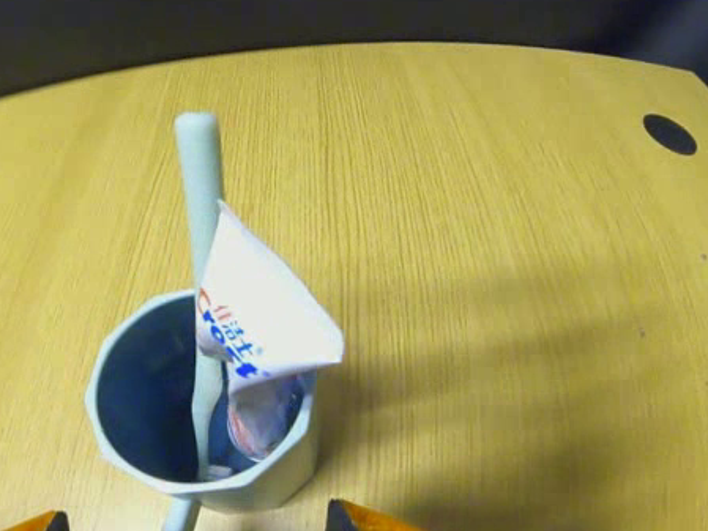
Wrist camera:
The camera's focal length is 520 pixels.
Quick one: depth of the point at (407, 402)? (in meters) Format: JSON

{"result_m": 0.250}

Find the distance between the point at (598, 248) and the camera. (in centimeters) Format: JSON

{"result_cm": 31.0}

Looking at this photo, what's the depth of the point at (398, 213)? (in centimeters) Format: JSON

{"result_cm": 32.6}

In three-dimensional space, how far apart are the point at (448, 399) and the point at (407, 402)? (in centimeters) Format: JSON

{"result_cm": 2.2}

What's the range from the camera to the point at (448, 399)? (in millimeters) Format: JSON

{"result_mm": 251}

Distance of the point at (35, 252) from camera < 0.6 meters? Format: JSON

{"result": true}

